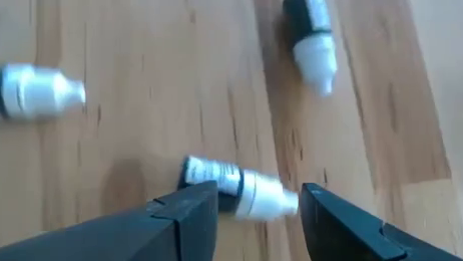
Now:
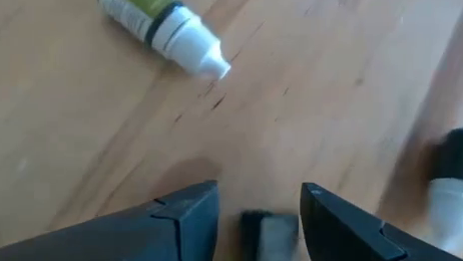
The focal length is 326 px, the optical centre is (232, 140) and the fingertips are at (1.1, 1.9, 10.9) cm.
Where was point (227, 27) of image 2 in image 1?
[62, 57]
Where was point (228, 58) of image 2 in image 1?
[81, 78]
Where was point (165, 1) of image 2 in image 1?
out of view
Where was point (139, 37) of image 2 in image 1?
out of view
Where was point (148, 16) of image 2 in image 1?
out of view
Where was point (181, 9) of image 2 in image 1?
[8, 74]
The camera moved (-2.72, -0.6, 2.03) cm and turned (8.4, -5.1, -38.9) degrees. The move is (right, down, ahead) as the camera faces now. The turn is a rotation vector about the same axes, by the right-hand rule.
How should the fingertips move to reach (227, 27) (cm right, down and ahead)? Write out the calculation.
In image 1: (62, 57)
Lens distortion: small
Without the rotation = (62, 57) rotated by (-8.4, 5.1, 38.9) degrees = (169, 33)
Parallax in x = 169 - 227 = -58 px
Pixels from centre = 169 - 232 = -63 px
Depth = (focal length * move right - pixels from centre * move ahead) / parallax = (326 * (-2.72) - (-63) * 2.03) / (-58) = (-886.72 - (-127.89)) / (-58) = -758.83 / (-58) = 13.1 cm
Right of the camera = (x - centre x) * depth / focal length = (227 - 232) * 13.1 / 326 = -0.2 cm
Down from the camera = (y - centre y) * depth / focal length = (27 - 140) * 13.1 / 326 = -4.5 cm
Offset = (right, down, depth) - fingertips = (-0.2, -4.5, 13.1) - (1.1, 1.9, 10.9) = (-1.3, -6.4, 2.2) cm
Is that point where the fingertips would close? no
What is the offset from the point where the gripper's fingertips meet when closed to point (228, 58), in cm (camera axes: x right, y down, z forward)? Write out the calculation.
In image 1: (81, 78)
Lens distortion: small
Without the rotation = (81, 78) rotated by (-8.4, 5.1, 38.9) degrees = (169, 58)
Parallax in x = 169 - 228 = -59 px
Pixels from centre = 169 - 232 = -63 px
Depth = (focal length * move right - pixels from centre * move ahead) / parallax = (326 * (-2.72) - (-63) * 2.03) / (-59) = (-886.72 - (-127.89)) / (-59) = -758.83 / (-59) = 12.9 cm
Right of the camera = (x - centre x) * depth / focal length = (228 - 232) * 12.9 / 326 = -0.2 cm
Down from the camera = (y - centre y) * depth / focal length = (58 - 140) * 12.9 / 326 = -3.2 cm
Offset = (right, down, depth) - fingertips = (-0.2, -3.2, 12.9) - (1.1, 1.9, 10.9) = (-1.3, -5.1, 2.0) cm
Is that point where the fingertips would close? no
